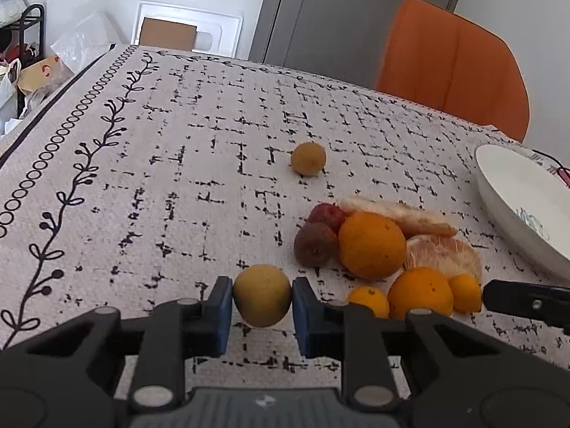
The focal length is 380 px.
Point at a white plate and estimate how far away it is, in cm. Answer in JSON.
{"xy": [527, 202], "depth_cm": 36.0}
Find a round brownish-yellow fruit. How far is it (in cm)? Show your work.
Location: (261, 287)
Edge pixels: (262, 265), (262, 327)
Apparent size = 327 - 265 = 62 px
True size: about 2.4 cm
Distance = focal length * true size / apparent size = 380 * 2.4 / 62 = 14.7 cm
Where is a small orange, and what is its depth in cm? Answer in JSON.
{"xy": [421, 287], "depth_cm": 18.4}
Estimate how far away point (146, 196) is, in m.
0.22
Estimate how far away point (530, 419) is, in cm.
4.4
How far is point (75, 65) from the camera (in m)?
1.34
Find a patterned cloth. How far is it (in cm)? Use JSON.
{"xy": [148, 182], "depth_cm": 23.4}
